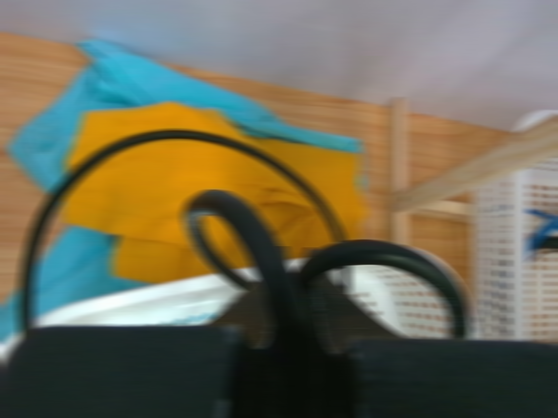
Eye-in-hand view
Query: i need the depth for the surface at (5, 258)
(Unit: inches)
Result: 13.4 inches.
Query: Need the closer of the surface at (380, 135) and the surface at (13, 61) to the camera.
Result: The surface at (13, 61).
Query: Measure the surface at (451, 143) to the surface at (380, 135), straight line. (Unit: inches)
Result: 4.1 inches.
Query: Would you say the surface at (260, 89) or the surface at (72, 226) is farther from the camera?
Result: The surface at (260, 89).
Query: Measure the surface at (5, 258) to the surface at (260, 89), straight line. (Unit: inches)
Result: 11.8 inches.
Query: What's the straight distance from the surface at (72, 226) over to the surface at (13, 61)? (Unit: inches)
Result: 7.0 inches.
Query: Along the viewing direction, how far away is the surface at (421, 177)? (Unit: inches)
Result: 18.1 inches.
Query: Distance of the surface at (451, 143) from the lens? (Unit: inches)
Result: 19.0 inches.
